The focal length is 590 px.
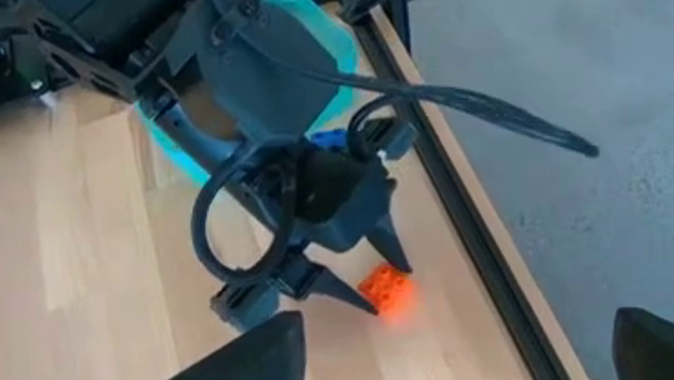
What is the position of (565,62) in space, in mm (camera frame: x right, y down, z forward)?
(618, -343, 1550)

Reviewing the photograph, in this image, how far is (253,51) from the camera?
1.019 ft

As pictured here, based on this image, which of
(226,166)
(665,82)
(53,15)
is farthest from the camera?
(665,82)

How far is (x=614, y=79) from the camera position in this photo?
4.901ft

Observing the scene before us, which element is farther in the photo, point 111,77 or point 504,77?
point 504,77

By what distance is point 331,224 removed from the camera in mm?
337

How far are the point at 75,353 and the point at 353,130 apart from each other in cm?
28.3

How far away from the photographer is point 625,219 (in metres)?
1.28

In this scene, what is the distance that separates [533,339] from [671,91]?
1.31m

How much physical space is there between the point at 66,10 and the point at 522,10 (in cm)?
158.7

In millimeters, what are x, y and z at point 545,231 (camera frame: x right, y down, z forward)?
(479, 94, 1296)

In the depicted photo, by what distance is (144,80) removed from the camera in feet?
1.05

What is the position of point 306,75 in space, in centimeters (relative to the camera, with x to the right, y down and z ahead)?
(-1.4, -5.8, 31.1)

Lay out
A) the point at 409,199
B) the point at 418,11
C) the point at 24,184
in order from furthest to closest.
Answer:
the point at 418,11, the point at 24,184, the point at 409,199

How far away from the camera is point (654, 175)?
1324 millimetres

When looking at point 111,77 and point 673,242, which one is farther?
point 673,242

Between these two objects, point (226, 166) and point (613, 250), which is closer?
point (226, 166)

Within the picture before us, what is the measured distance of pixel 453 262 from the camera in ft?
1.53

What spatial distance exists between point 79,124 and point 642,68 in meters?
1.41

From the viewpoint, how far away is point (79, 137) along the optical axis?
1.986 feet

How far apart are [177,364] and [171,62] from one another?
0.25 meters

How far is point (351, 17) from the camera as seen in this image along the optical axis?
0.60m

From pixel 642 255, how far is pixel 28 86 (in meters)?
1.17
